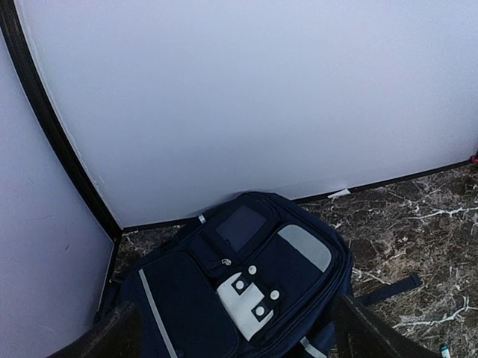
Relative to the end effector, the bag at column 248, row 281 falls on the right.
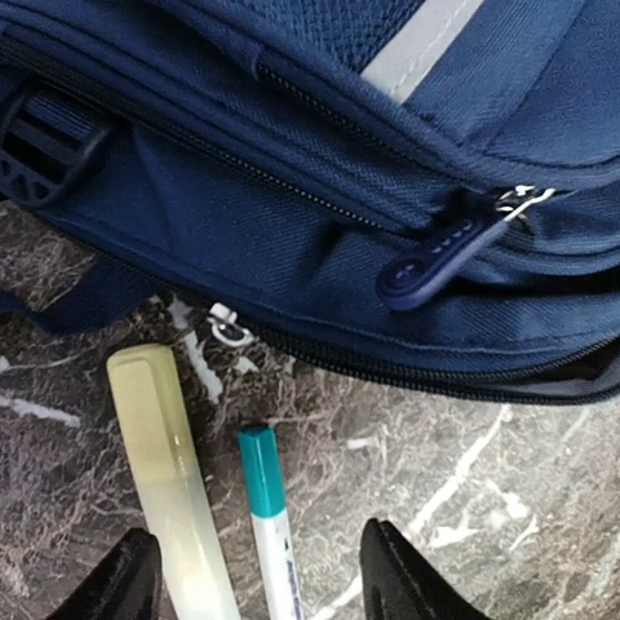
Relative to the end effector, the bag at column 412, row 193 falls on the right.
